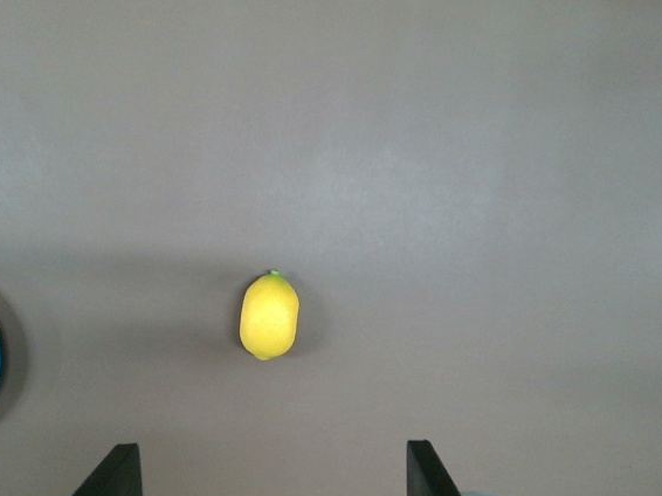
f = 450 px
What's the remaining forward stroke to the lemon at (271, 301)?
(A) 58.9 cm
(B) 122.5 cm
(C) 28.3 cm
C
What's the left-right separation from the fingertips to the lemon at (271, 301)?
1.8 cm to the left
